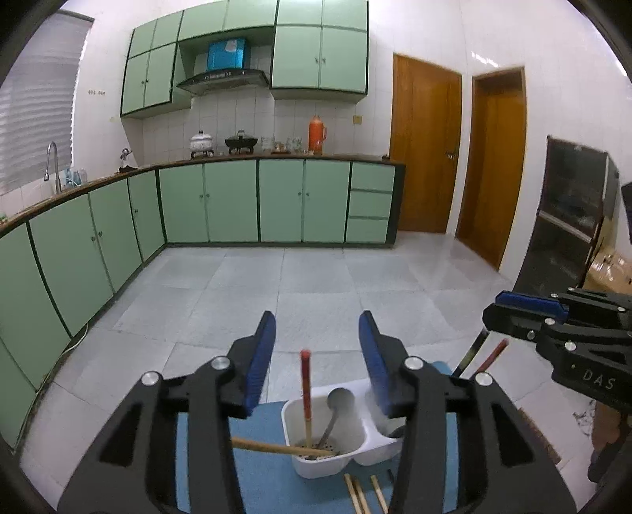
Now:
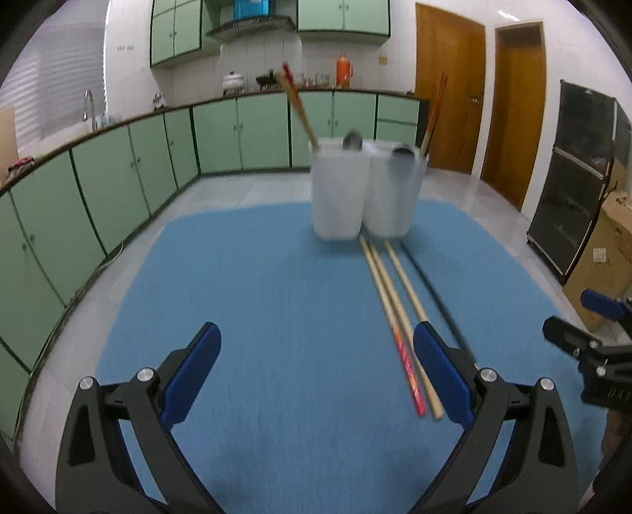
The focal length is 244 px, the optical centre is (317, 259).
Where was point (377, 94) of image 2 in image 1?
[351, 161]
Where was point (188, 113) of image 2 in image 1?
[154, 176]
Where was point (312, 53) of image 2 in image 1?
[284, 110]
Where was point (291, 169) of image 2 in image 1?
[260, 243]
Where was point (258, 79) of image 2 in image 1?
[227, 142]
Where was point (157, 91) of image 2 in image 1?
[125, 145]
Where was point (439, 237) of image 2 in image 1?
hidden
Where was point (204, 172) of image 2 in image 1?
[171, 242]
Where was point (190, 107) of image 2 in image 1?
[156, 169]
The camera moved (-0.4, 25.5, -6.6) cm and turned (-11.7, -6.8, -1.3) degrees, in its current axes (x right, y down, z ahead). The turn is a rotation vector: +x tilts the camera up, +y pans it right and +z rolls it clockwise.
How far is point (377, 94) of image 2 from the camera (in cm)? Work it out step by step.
Same point in image 1: (351, 161)
Lens distortion: too large to triangulate
Depth by eye ≈ 164.2 cm
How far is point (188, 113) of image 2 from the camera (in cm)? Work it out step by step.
Same point in image 1: (154, 176)
Lens distortion: too large to triangulate
Depth by eye ≈ 172.3 cm
